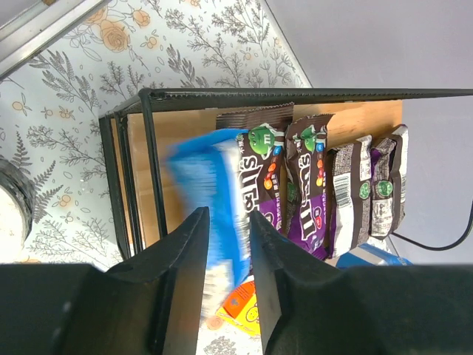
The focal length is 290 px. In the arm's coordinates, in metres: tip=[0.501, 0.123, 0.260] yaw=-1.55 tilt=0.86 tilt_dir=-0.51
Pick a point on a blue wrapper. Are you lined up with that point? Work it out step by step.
Blue wrapper: pixel (203, 181)
Spot straight below the gripper: (196, 199)
Error right in the picture ≈ 0.004 m
Error up in the picture ≈ 0.012 m
Picture right, in the arm's axes = (cos(yaw), sin(yaw)) = (cos(-1.55), sin(-1.55)) = (0.021, -1.000)
Picture up, in the arm's axes = (-sin(yaw), cos(yaw)) = (1.000, 0.021)
Move = error right × picture right + error up × picture up = 0.004 × (0.021, -1.000) + 0.012 × (1.000, 0.021) = (0.012, -0.004) m
New position = tip + move = (0.501, 0.123) + (0.012, -0.004) = (0.513, 0.119) m
Distance to move = √(0.012² + (-0.004)²) = 0.013 m
Lined up (within 0.02 m)? 0.013 < 0.02, so yes
